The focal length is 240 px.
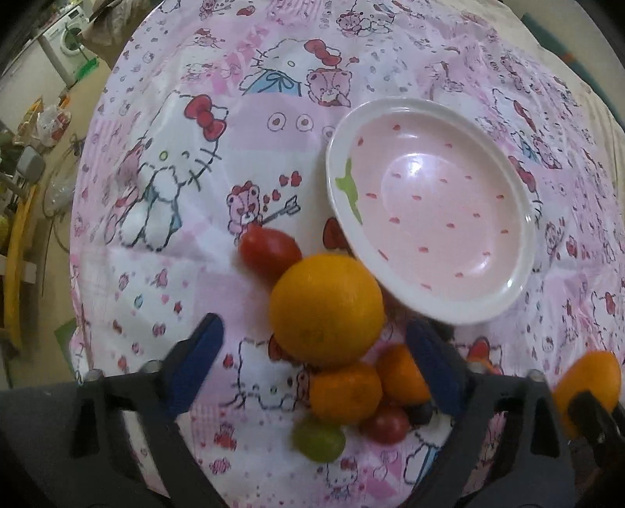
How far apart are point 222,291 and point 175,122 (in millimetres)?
133

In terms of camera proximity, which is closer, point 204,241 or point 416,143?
point 204,241

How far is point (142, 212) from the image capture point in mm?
132

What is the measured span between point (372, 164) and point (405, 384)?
0.519ft

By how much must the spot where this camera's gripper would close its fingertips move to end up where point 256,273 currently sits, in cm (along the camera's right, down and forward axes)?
(-3.4, -2.2, 0.8)

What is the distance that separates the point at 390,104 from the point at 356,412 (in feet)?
0.77

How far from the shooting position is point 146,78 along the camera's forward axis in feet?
0.59

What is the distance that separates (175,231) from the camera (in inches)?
5.28

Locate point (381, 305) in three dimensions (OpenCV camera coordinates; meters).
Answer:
(0.034, 0.027, 0.116)

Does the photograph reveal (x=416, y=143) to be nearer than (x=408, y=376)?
No

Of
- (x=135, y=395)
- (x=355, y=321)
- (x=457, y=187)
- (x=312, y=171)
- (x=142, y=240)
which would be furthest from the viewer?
(x=457, y=187)

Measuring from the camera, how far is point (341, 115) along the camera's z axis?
18.2 cm

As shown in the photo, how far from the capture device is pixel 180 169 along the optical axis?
0.14 metres

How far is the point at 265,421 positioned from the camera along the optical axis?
0.395 feet

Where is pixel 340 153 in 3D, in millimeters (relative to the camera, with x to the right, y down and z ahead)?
(18, -68, 159)

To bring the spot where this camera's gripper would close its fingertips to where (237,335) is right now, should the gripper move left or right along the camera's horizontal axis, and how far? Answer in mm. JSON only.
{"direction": "left", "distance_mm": 46}

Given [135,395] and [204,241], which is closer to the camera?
[135,395]

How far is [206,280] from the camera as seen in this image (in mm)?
137

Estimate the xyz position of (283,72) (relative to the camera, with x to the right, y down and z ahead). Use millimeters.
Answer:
(-29, -171, 183)

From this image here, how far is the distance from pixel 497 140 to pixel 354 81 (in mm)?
179

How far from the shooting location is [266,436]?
4.61 inches

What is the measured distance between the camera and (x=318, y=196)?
6.40 inches

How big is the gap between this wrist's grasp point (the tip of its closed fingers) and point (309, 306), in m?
0.03

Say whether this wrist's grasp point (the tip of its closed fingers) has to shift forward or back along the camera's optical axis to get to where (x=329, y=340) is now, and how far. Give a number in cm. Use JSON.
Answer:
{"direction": "back", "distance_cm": 2.3}

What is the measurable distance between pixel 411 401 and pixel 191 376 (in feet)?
0.40

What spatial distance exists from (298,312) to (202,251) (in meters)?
0.07

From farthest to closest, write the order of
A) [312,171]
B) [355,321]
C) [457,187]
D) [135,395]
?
1. [457,187]
2. [312,171]
3. [355,321]
4. [135,395]
